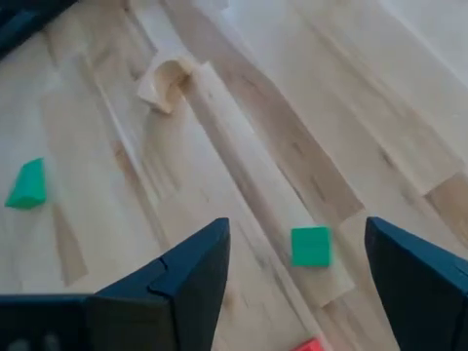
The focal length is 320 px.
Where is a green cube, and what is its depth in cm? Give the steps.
Pixel: (309, 247)
Edge pixels: (291, 246), (331, 246)
Size in pixels = 331 - 291 = 40 px
True size ~ 3.2 cm
Distance from the camera = focal length * true size / size in pixels = 320 * 3.2 / 40 = 25.6 cm
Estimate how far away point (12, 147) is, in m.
0.402
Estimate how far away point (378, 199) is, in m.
0.274
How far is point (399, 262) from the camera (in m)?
0.082
